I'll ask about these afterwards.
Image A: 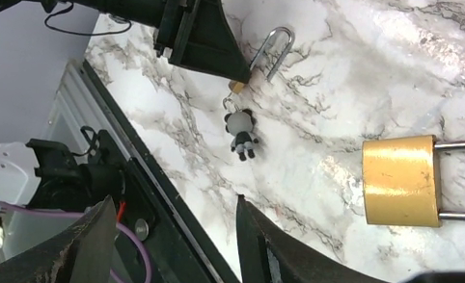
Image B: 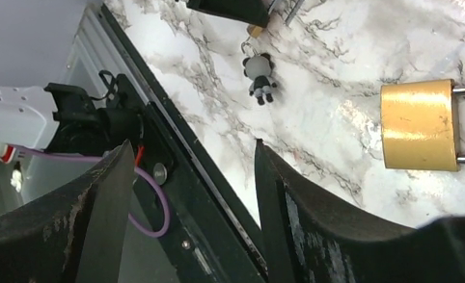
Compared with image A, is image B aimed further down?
yes
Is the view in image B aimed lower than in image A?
yes
